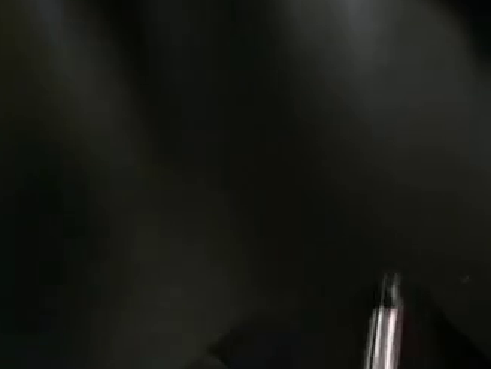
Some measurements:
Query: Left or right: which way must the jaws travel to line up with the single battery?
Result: Right
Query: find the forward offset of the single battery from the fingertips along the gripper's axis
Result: 18 millimeters
